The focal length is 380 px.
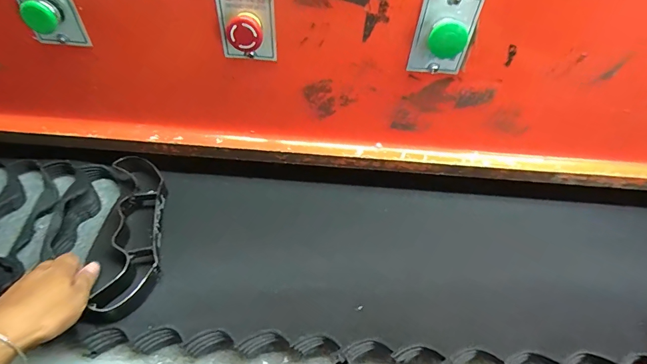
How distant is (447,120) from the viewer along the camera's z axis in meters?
0.49

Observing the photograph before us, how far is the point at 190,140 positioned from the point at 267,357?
29.8 centimetres

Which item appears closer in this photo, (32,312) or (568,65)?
(32,312)

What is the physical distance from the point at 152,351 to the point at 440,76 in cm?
45.5

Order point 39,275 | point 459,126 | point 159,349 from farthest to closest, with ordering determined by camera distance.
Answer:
point 459,126 > point 159,349 > point 39,275

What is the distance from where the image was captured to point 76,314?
1.248ft

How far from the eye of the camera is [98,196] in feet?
1.76

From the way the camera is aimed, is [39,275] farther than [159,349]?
No

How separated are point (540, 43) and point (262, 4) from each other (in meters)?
0.30

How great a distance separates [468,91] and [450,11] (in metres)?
0.11

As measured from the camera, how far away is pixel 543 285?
21.04 inches

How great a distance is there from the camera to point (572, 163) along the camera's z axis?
528 millimetres

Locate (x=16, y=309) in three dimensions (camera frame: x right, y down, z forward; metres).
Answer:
(-0.285, 0.118, 0.352)

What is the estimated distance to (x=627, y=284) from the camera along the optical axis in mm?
512

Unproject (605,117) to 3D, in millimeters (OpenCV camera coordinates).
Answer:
(355, -82, 477)

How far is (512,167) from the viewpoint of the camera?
0.53 m

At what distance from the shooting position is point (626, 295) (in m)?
0.51

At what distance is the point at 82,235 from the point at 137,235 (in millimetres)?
74

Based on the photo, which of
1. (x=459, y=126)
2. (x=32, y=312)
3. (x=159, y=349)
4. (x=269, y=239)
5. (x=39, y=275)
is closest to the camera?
(x=32, y=312)

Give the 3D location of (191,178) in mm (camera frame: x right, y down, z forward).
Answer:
(-197, -5, 566)

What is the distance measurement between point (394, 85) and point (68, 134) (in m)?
0.44

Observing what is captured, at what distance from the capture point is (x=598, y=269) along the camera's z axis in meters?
0.53

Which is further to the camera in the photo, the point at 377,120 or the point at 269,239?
the point at 269,239
